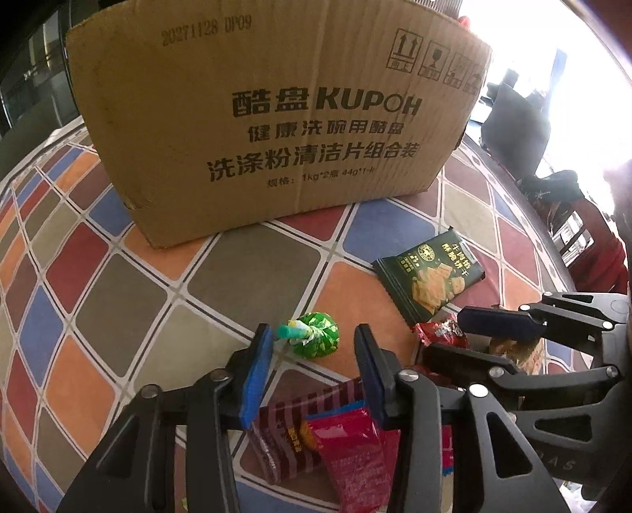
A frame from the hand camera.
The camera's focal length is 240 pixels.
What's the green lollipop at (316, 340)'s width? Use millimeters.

25mm.

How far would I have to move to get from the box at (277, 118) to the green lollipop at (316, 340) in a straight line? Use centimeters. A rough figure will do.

10cm.

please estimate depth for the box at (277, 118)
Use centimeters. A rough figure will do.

9cm.

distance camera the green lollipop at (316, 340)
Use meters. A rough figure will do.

0.11m.

